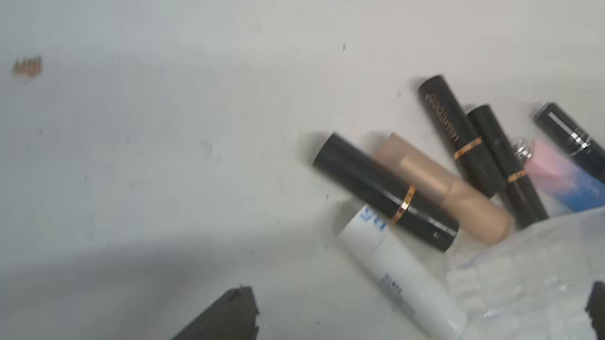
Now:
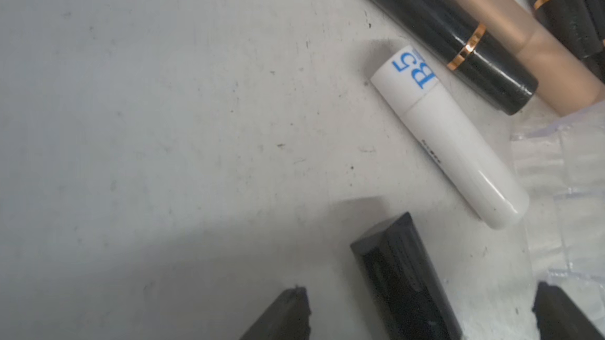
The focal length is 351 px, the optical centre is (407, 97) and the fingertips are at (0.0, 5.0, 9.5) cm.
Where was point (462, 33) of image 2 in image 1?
[398, 195]
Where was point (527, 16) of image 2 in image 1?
[446, 171]
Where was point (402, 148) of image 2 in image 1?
[362, 292]
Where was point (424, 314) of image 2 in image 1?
out of view
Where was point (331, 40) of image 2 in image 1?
[297, 215]
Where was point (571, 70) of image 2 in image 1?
[484, 209]
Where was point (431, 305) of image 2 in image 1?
out of view
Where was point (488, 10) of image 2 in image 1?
[417, 171]
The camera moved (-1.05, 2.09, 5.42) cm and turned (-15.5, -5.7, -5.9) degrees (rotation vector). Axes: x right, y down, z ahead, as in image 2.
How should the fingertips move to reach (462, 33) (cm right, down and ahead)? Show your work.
Same point in image 1: (398, 195)
Lens distortion: small, but non-square pixels can throw off triangulation
Estimated depth ≈ 13.7 cm
Right of the camera ≈ 2.2 cm
Down from the camera ≈ -2.3 cm
Offset = (right, down, depth) - fingertips = (2.2, -2.3, 13.7) - (0.0, 5.0, 9.5) = (2.2, -7.3, 4.2) cm
Is that point where the fingertips would close? no
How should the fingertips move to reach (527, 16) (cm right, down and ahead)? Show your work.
Same point in image 1: (446, 171)
Lens distortion: small, but non-square pixels can throw off triangulation
Estimated depth ≈ 15.0 cm
Right of the camera ≈ 5.1 cm
Down from the camera ≈ -3.3 cm
Offset = (right, down, depth) - fingertips = (5.1, -3.3, 15.0) - (0.0, 5.0, 9.5) = (5.1, -8.3, 5.5) cm
Is that point where the fingertips would close? no
